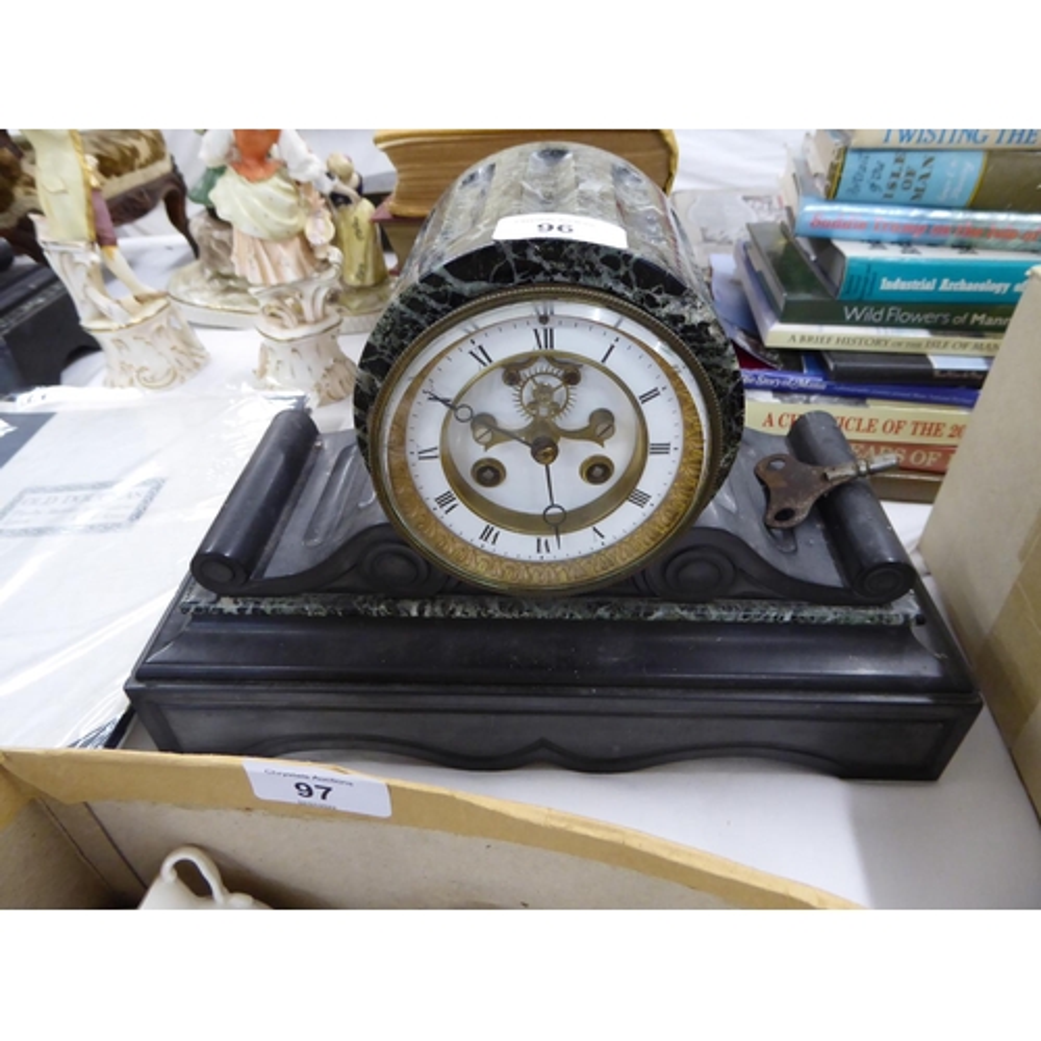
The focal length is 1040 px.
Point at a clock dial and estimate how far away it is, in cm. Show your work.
Location: (544, 442)
Opposite edges: (373, 471), (706, 417)
Span in the image = sqrt((706 - 373)^2 + (471 - 417)^2) = 337 px
Actual span: about 15.6 cm
Distance from the camera = focal length * actual span / span in the image = 1040 * 15.6 / 337 = 48.1 cm
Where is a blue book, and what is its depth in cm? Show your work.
Location: (854, 388)
Opposite edges: (742, 375), (977, 398)
Span in the image = sqrt((977 - 742)^2 + (398 - 375)^2) = 236 px
Actual span: about 15.3 cm
Distance from the camera = focal length * actual span / span in the image = 1040 * 15.3 / 236 = 67.4 cm
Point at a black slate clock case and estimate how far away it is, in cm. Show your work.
Location: (559, 661)
Opposite edges: (202, 542), (927, 598)
Span in the image = sqrt((927 - 202)^2 + (598 - 542)^2) = 727 px
Actual span: about 35.9 cm
Distance from the camera = focal length * actual span / span in the image = 1040 * 35.9 / 727 = 51.4 cm
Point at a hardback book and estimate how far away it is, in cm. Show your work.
Location: (477, 144)
Opposite edges: (392, 163), (677, 144)
Span in the image = sqrt((677 - 392)^2 + (163 - 144)^2) = 286 px
Actual span: about 19.9 cm
Distance from the camera = focal length * actual span / span in the image = 1040 * 19.9 / 286 = 72.4 cm
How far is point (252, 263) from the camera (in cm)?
68.8
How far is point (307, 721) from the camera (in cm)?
52.8
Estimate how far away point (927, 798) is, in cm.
52.4
